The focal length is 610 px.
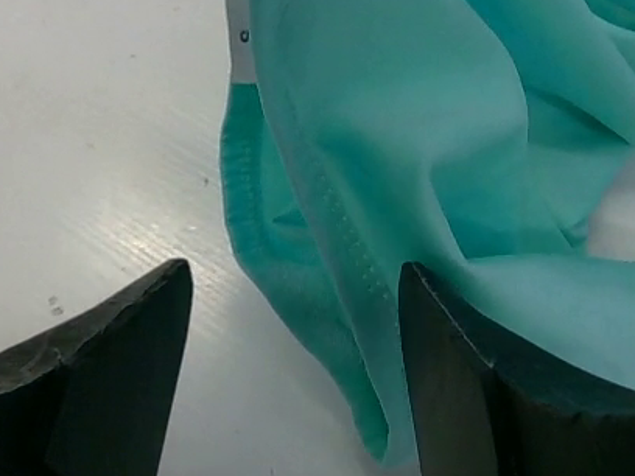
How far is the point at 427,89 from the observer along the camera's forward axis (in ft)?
0.505

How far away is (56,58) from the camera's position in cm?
30.4

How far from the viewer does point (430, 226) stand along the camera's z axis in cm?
15.1

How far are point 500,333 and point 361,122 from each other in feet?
0.216

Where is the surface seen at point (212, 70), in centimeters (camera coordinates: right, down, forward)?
(-5.2, -8.3, 29.8)

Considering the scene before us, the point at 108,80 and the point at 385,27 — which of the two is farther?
the point at 108,80

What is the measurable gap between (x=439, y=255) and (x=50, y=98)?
0.229 metres

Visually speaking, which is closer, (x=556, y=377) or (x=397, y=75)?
(x=556, y=377)

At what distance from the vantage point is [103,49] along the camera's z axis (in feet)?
0.999

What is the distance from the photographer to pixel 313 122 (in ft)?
0.475

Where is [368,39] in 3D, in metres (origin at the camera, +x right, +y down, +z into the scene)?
(0.012, -0.047, 0.142)

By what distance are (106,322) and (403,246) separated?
0.259 ft

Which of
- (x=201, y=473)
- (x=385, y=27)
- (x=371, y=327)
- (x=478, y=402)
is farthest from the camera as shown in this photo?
(x=201, y=473)

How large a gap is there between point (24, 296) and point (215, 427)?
10.2 cm

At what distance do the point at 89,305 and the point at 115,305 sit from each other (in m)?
0.163

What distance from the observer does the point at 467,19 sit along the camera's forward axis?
0.502 feet

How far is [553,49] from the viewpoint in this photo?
0.627 ft

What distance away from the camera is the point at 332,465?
23.9 centimetres

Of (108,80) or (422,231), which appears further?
(108,80)

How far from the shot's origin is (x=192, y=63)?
29.9cm

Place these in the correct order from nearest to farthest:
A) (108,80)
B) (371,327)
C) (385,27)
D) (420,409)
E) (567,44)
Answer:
(420,409) < (385,27) < (371,327) < (567,44) < (108,80)

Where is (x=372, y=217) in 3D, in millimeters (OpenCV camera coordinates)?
(14, -5, 155)

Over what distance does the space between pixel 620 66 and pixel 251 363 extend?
0.176 m
